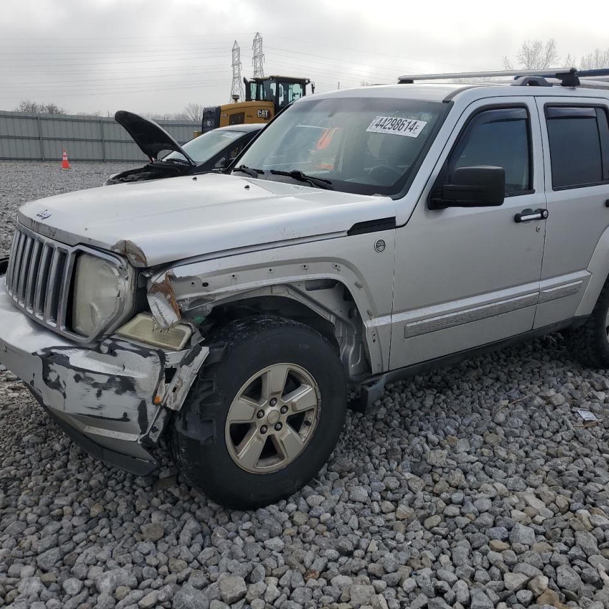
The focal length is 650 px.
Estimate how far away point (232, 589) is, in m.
2.62
